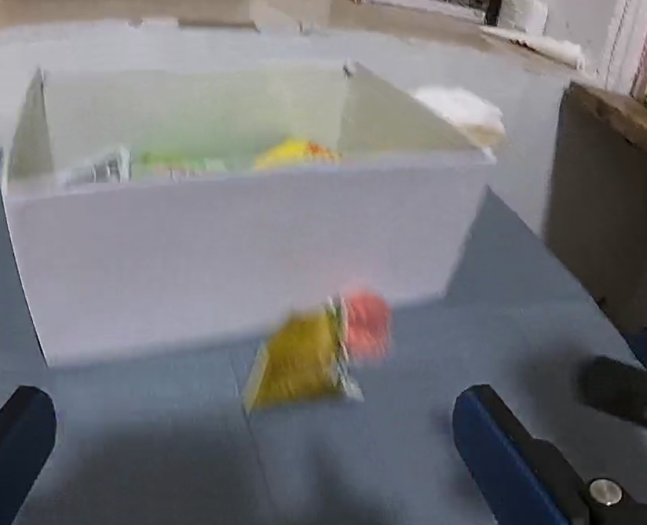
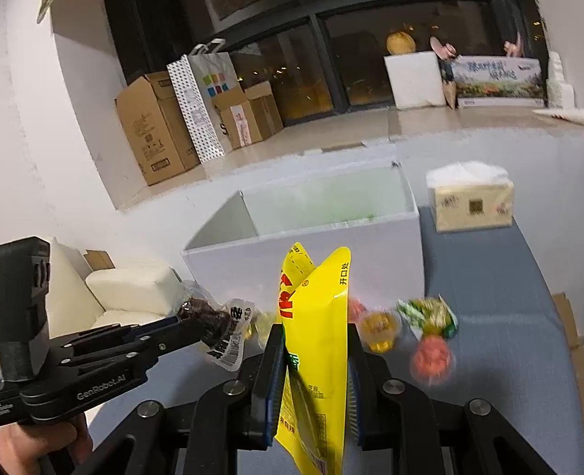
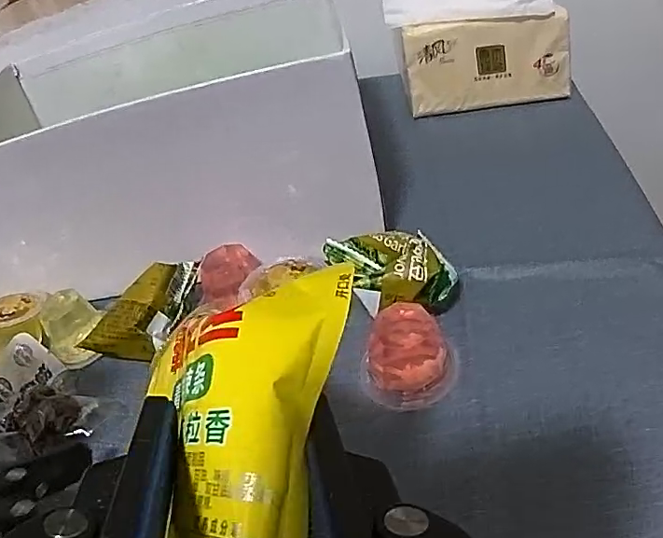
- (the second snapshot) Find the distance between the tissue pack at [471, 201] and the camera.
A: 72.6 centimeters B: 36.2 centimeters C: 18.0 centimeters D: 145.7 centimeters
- B: 36.2 centimeters
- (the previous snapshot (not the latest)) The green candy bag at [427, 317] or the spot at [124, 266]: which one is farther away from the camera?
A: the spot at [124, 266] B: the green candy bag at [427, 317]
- A: the spot at [124, 266]
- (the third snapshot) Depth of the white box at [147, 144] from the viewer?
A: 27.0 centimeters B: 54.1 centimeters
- A: 27.0 centimeters
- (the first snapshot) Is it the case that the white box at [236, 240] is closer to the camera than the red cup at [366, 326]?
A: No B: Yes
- B: Yes
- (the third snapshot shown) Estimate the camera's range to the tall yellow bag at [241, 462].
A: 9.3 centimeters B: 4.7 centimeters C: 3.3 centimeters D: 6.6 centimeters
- A: 9.3 centimeters
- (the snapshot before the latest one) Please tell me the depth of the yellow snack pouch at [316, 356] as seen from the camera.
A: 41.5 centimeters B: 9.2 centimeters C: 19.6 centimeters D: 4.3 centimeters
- B: 9.2 centimeters
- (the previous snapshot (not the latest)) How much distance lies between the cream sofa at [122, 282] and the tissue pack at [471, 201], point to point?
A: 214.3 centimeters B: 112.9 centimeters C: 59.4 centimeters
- B: 112.9 centimeters
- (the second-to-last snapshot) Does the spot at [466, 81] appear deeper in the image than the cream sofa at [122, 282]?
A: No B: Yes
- A: No
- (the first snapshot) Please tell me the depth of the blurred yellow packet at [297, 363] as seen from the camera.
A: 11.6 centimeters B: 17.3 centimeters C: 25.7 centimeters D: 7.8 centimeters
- C: 25.7 centimeters
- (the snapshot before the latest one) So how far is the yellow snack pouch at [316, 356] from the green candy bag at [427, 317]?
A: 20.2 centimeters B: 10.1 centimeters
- A: 20.2 centimeters
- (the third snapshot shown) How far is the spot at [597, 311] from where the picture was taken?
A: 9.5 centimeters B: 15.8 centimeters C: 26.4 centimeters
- C: 26.4 centimeters
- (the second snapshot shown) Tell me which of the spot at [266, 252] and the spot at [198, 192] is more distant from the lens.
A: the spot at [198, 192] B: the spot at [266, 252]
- A: the spot at [198, 192]
